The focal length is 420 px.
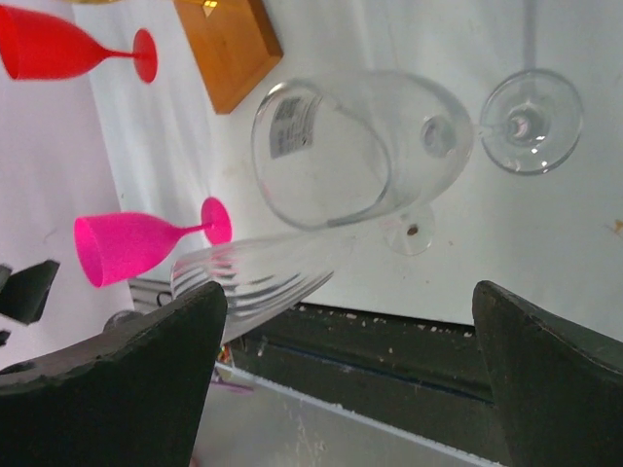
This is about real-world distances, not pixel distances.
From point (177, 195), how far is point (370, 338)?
15.37 inches

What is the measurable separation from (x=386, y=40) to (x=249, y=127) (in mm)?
209

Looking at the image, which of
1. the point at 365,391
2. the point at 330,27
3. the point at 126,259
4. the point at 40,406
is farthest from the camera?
the point at 126,259

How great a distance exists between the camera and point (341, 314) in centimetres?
45.5

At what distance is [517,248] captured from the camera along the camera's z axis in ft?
0.982

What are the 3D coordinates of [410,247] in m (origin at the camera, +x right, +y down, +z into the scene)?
(0.089, 0.013, 0.369)

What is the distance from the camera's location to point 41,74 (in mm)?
537

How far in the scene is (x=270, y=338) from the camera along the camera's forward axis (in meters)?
0.561

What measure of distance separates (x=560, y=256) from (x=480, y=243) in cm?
5.9

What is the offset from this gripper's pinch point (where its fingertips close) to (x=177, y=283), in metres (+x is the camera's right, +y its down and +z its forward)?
(-0.088, 0.010, 0.095)

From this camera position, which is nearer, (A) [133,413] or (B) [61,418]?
(B) [61,418]

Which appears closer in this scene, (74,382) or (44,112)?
(74,382)

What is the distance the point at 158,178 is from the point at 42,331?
0.376m

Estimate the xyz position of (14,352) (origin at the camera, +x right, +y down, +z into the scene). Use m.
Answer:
(-0.518, 0.209, 0.776)

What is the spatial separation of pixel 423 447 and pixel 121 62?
2.315 ft

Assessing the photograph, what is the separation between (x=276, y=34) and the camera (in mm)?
431

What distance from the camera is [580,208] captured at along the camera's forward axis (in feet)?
0.860

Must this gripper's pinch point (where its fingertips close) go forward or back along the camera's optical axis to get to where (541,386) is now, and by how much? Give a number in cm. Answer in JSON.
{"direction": "back", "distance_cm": 6.0}

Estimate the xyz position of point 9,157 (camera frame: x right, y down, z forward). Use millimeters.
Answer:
(-521, -132, 769)

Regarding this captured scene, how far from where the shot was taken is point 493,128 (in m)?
0.292

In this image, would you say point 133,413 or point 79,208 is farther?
point 79,208

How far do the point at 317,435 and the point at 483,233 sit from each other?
358 millimetres

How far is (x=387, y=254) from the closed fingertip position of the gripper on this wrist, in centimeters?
24.9

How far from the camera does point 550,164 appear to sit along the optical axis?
0.270 metres

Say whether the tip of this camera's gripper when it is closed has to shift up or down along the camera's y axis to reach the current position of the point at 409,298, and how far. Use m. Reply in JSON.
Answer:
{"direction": "down", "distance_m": 0.042}

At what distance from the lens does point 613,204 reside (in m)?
0.248

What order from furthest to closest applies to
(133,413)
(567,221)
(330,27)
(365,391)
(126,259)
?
(126,259)
(365,391)
(330,27)
(567,221)
(133,413)
